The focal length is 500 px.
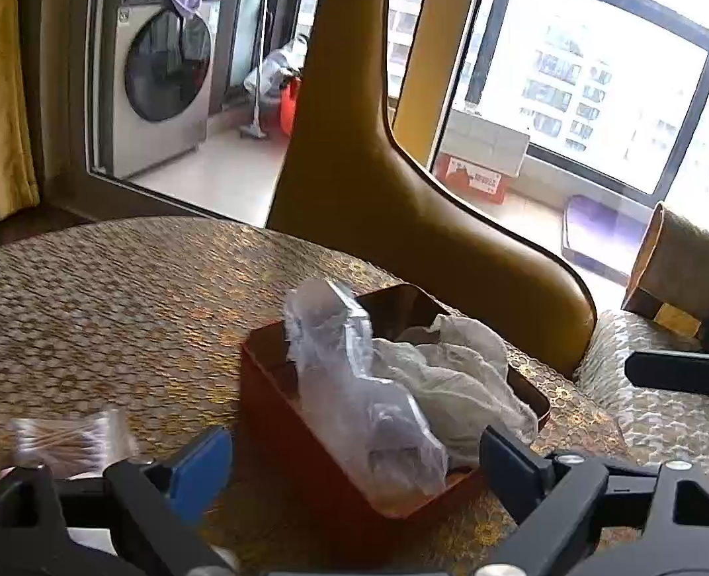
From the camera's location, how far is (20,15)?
3.453 ft

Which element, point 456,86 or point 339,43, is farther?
point 456,86

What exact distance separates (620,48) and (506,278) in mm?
1915

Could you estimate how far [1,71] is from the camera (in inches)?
41.93

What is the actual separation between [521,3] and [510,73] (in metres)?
0.37

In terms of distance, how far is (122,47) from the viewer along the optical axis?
1.40 metres

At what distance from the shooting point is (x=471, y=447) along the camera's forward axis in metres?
0.30

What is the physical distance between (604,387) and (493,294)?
240 millimetres

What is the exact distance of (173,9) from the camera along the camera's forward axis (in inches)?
60.05

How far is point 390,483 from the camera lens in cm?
28.5

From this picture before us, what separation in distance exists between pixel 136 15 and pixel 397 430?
1692 millimetres

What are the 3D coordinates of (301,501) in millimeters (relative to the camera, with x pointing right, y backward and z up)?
(-36, -315, -146)

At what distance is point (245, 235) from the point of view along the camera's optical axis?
1.906 feet

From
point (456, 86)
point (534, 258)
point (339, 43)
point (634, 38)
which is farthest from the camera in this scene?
point (634, 38)

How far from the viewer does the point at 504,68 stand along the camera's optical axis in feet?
7.19

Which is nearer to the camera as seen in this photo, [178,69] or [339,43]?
[339,43]

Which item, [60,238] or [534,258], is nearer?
[60,238]

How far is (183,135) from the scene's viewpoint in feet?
6.37

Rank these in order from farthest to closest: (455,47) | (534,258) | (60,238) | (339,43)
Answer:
1. (455,47)
2. (534,258)
3. (339,43)
4. (60,238)

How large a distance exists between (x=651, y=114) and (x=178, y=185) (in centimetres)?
219.6

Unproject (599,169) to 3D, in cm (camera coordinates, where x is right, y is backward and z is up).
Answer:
(124.6, -225.5, 61.7)

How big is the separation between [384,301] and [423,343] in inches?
2.10

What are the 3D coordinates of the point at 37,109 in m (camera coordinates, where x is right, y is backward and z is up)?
(-0.981, -1.232, 0.568)
